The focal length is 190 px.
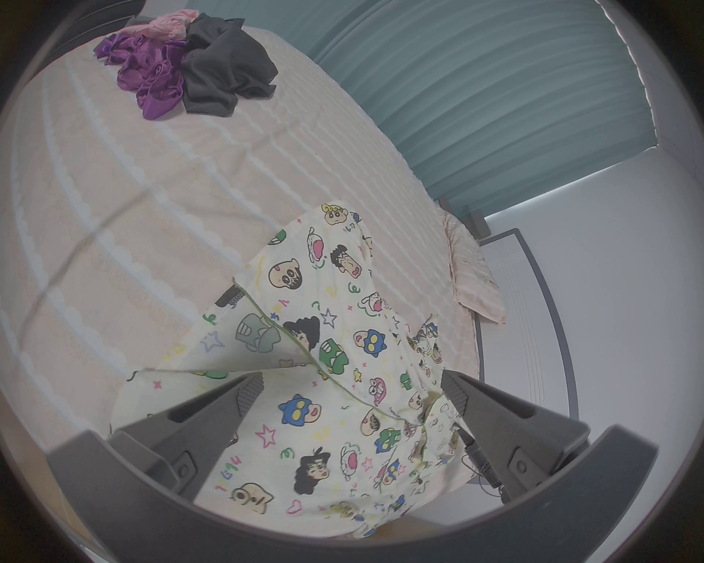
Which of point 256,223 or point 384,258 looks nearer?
point 256,223

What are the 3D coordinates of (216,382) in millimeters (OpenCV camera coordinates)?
(-124, 94, 141)

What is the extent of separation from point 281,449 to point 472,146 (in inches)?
66.63

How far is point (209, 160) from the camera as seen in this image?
195mm

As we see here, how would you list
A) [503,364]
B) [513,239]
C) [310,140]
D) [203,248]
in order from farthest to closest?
[513,239]
[503,364]
[310,140]
[203,248]

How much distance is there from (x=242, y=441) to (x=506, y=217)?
1.847 m

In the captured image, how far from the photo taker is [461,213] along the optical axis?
1.486 m

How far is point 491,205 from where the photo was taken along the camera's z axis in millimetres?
1327

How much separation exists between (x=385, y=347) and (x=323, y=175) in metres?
0.355

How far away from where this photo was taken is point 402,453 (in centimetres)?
26.9

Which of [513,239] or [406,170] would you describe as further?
[513,239]

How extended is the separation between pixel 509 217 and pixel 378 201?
1.398 m

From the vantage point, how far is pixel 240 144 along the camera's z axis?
0.238 m

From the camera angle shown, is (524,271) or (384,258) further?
(524,271)

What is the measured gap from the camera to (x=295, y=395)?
0.613 feet

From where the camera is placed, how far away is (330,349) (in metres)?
0.239

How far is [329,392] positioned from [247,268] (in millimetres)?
179

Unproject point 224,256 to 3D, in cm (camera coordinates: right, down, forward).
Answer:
(-14.1, -2.8, 18.9)

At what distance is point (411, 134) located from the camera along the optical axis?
107.6 centimetres

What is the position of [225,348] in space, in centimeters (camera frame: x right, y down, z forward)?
(-12.4, 6.7, 16.2)

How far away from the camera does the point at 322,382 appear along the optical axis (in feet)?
0.708

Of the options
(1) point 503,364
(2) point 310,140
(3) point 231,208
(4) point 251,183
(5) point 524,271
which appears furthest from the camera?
(5) point 524,271

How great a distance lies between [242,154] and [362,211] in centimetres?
27.3
